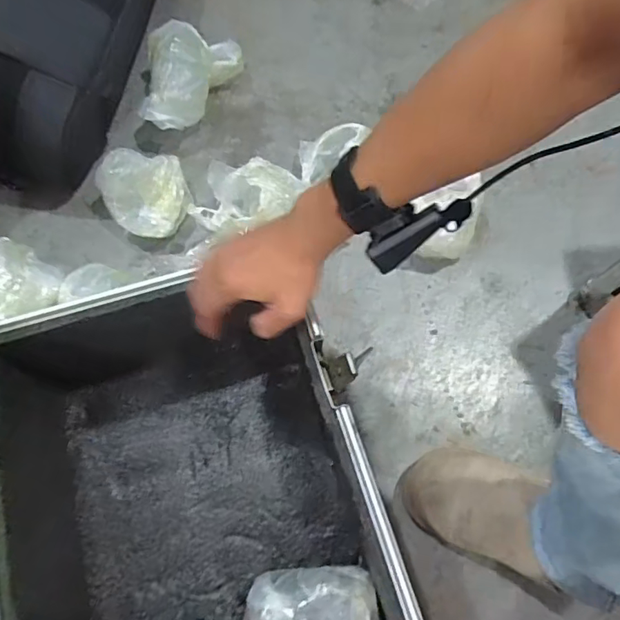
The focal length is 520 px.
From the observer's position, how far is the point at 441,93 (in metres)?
0.339

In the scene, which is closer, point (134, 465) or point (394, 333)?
point (134, 465)

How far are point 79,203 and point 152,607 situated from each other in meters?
0.585

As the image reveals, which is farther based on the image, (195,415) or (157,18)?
(157,18)

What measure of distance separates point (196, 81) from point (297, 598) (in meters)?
0.741

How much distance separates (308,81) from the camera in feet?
3.008

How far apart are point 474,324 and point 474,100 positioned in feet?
1.570

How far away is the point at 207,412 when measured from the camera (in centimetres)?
66.8

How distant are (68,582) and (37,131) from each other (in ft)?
2.154

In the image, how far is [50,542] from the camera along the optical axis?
0.789 metres

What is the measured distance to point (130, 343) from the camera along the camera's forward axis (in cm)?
63.9

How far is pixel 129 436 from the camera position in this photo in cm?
66.1

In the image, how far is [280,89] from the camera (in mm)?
920

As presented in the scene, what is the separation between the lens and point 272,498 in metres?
0.630

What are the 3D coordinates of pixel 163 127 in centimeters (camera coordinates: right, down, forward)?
(-23.1, -28.9, 82.5)

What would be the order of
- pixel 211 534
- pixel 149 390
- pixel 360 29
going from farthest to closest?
pixel 360 29 > pixel 149 390 > pixel 211 534

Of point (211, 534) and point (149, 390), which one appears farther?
point (149, 390)

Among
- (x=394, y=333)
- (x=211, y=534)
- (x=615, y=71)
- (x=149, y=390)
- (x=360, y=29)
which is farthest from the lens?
(x=360, y=29)

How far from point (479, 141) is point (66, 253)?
652 millimetres

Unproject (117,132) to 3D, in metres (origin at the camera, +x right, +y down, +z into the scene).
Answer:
(-0.324, -0.300, 0.879)

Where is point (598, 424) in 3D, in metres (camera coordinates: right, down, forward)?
(0.157, 0.062, 0.284)

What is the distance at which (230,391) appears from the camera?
2.222 feet

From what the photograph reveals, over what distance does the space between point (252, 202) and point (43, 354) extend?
374 mm
